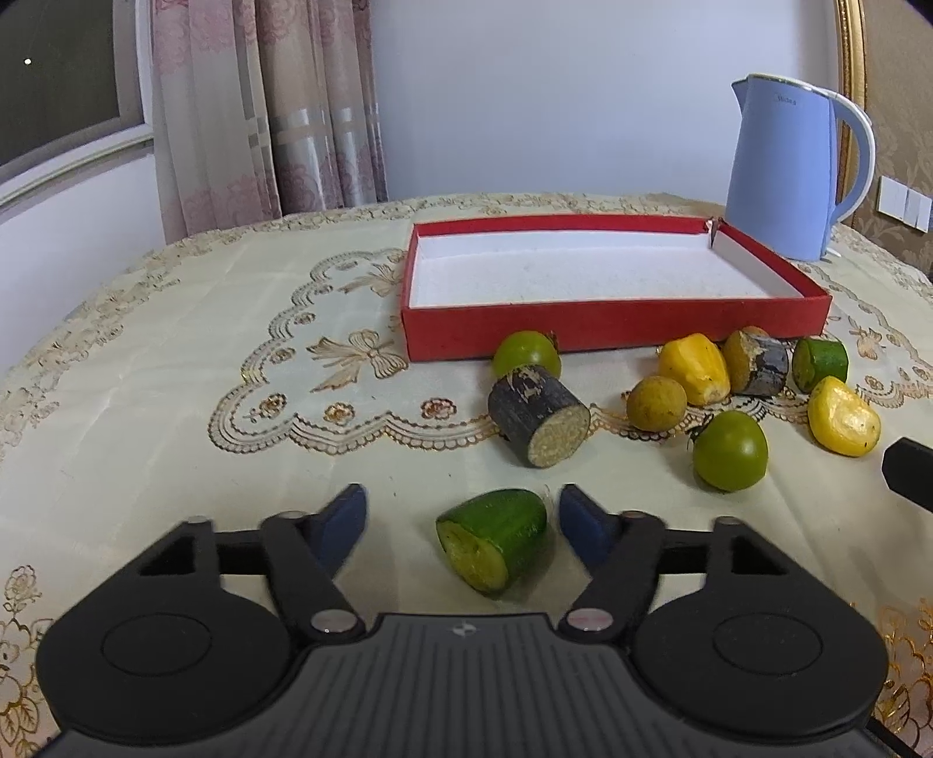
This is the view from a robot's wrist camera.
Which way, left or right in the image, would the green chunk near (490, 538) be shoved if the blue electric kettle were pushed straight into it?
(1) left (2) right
(1) left
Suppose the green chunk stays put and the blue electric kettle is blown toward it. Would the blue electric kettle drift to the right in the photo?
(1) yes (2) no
(2) no
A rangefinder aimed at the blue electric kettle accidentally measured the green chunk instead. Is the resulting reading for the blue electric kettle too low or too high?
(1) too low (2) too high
(1) too low
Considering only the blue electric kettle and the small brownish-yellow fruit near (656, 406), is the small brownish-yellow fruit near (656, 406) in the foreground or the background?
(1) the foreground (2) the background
(1) the foreground
